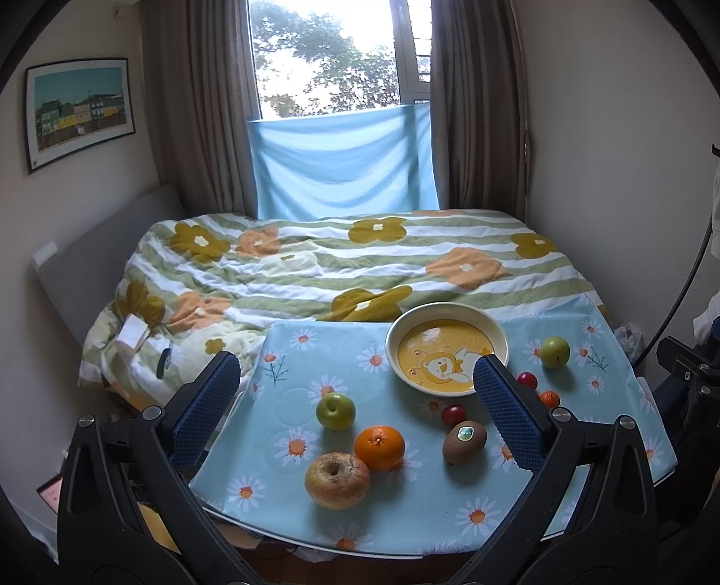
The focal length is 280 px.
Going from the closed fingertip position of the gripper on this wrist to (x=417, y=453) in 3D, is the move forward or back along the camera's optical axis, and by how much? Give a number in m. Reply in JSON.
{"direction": "forward", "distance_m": 0.166}

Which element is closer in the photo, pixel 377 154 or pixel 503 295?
pixel 503 295

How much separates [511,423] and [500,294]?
0.84m

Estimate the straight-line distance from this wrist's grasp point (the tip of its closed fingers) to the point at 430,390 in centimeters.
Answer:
26.0

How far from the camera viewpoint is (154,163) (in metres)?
1.28

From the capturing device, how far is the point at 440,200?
1576mm

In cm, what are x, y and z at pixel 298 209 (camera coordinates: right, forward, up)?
(-38.3, 170.5, 41.5)

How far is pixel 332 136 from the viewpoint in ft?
4.88

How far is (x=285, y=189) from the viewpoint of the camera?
5.393 ft

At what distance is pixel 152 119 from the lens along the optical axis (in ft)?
3.72

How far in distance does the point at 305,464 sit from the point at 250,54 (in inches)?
74.47

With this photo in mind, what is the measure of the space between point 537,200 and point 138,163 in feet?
7.53

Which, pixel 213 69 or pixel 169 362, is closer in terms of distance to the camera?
pixel 169 362

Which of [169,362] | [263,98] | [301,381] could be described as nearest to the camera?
[301,381]

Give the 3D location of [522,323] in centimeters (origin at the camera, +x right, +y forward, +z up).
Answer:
(31.4, 46.1, -9.3)

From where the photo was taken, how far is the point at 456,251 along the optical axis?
3.428ft

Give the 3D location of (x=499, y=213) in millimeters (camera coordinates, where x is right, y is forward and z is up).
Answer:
(776, 1365, 338)

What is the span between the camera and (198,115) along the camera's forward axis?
1.19m

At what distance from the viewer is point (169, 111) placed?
1.13m

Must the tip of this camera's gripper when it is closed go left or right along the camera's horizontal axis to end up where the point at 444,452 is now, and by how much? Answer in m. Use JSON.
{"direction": "right", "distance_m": 0.105}

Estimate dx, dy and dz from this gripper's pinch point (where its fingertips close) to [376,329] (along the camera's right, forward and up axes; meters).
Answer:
(0.034, 0.377, -0.066)

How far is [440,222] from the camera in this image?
49.37 inches

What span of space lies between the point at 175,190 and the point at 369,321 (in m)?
1.50

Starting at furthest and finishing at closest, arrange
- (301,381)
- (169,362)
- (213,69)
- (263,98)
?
(263,98)
(213,69)
(169,362)
(301,381)

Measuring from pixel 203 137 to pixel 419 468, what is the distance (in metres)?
1.74

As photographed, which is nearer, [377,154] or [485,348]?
[485,348]

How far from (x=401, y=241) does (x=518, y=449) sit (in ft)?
3.66
